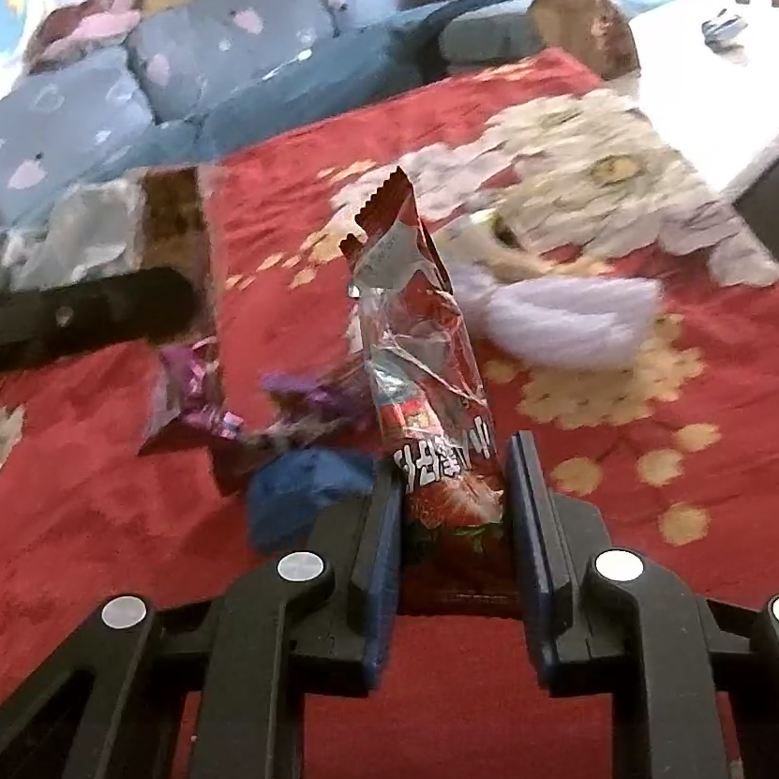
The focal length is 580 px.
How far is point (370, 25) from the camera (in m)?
2.383
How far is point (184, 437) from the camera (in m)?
0.145
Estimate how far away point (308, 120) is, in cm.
190.1
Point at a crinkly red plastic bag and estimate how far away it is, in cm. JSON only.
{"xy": [416, 349], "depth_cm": 12.7}
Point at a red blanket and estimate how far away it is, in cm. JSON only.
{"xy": [750, 455], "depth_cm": 19.9}
